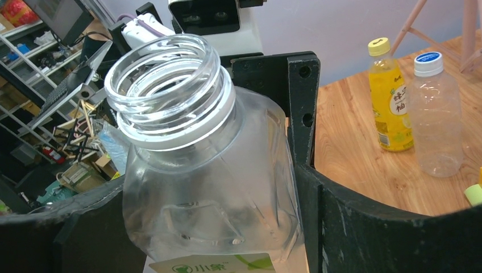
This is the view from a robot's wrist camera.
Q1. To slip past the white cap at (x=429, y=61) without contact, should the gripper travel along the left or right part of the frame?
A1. left

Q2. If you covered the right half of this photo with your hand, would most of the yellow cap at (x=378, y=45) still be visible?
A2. no

